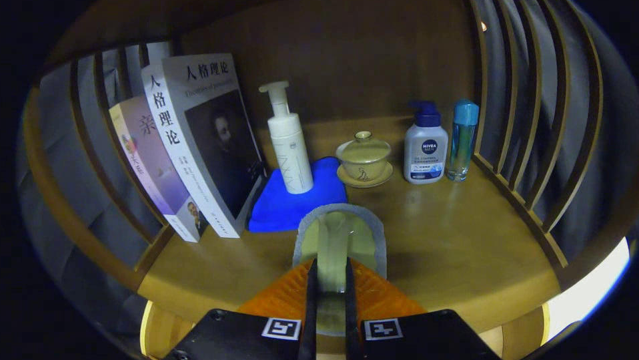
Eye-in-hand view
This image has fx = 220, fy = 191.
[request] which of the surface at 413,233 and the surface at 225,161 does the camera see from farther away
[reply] The surface at 225,161
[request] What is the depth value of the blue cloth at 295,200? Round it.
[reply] Approximately 30 cm
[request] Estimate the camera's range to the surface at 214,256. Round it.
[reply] Approximately 25 cm
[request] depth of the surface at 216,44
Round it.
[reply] Approximately 29 cm
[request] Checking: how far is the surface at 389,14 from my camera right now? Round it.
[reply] Approximately 23 cm
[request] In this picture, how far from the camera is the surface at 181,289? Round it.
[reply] Approximately 20 cm
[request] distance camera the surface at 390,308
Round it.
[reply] Approximately 8 cm
